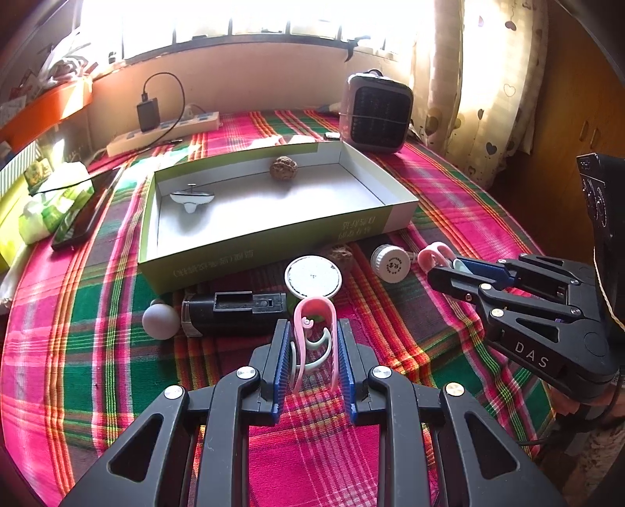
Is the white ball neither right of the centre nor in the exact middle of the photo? yes
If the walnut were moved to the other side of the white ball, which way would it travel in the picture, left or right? left
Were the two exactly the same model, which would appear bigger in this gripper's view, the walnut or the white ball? the white ball
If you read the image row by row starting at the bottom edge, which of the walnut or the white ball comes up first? the white ball
